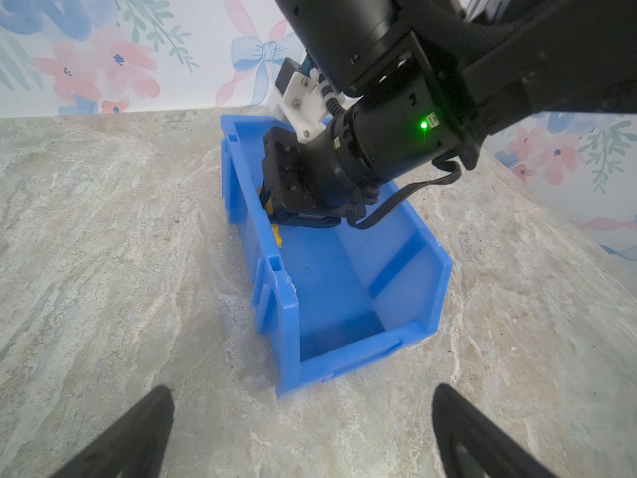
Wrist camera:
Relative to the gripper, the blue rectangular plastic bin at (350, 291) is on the right.
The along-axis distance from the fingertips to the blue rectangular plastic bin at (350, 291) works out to 0.20 meters.
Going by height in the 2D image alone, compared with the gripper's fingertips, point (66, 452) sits lower.
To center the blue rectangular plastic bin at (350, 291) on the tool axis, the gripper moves 0.06 meters to the right and 0.10 meters down.
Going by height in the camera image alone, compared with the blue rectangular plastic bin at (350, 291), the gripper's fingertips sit lower.
